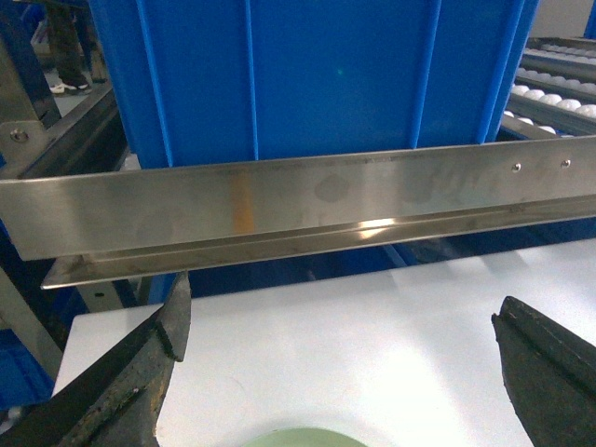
Right now, the blue bin @ (222, 81) is 220 mm from the gripper tips.
